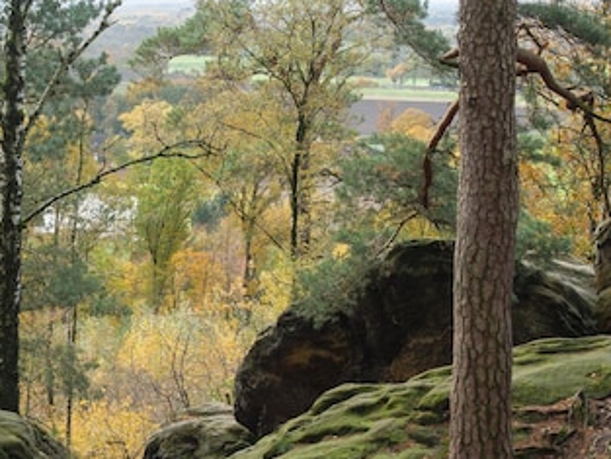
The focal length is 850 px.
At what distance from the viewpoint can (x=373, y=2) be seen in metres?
17.8

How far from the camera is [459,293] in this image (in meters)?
6.11

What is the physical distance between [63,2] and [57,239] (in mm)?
13027

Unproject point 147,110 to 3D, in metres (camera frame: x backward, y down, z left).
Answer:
(-30.32, -4.31, 5.71)

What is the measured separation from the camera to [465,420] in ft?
20.0

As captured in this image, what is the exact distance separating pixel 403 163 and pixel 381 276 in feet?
5.63

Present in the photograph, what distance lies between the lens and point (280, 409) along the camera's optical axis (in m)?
13.7

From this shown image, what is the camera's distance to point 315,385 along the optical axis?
13657mm

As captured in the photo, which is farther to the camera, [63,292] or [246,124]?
[246,124]

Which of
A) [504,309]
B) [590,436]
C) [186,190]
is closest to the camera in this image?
[504,309]

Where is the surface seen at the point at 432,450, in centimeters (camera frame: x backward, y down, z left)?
(-898, 225, -127)

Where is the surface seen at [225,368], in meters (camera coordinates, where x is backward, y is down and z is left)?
(-26.30, 4.28, 2.49)

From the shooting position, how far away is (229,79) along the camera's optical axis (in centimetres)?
2244

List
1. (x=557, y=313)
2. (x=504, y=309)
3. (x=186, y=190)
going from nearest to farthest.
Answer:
(x=504, y=309), (x=557, y=313), (x=186, y=190)

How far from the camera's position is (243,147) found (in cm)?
2291

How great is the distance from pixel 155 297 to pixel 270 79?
16.0 m

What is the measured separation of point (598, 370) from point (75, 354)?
48.5ft

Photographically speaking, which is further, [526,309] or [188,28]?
[188,28]

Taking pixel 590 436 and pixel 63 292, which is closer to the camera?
pixel 590 436

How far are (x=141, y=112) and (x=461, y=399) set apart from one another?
2682 cm

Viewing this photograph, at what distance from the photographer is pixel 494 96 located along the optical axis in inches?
235

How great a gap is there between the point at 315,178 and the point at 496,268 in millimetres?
17012

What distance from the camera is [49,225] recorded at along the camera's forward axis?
28.6 metres
